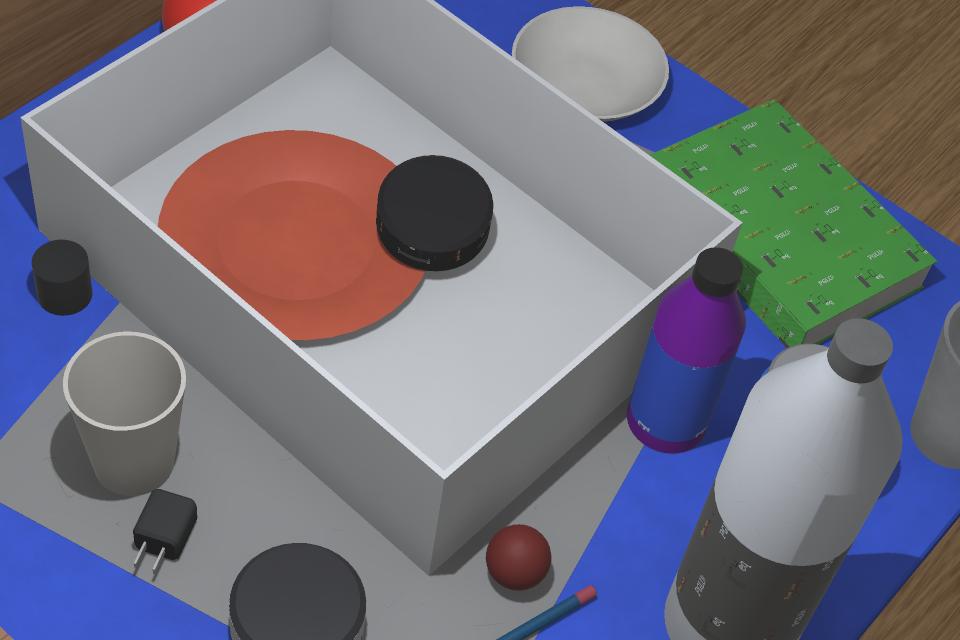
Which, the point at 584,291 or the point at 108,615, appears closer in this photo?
the point at 108,615

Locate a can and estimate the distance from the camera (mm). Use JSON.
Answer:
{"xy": [434, 213], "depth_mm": 1223}

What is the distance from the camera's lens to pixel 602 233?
1.272 meters

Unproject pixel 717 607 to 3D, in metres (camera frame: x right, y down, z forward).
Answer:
(0.144, 0.175, 1.022)

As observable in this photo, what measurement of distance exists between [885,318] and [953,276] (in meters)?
0.076

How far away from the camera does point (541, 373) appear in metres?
1.210

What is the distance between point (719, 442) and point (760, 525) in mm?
255

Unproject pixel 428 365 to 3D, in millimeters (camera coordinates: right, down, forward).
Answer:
(-37, 33, 1204)

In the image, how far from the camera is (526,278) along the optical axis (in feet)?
4.138

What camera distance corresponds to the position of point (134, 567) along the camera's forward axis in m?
1.075

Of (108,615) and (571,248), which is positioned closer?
(108,615)

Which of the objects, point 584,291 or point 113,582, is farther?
point 584,291

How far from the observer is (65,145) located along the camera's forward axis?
1200 mm

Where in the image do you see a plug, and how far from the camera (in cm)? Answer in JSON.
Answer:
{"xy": [164, 526], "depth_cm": 107.7}

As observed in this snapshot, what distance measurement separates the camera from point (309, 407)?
3.566ft

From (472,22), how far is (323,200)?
246 mm

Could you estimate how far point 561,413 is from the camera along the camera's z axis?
3.640 feet

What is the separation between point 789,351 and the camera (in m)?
1.108

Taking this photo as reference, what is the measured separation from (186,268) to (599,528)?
1.071ft
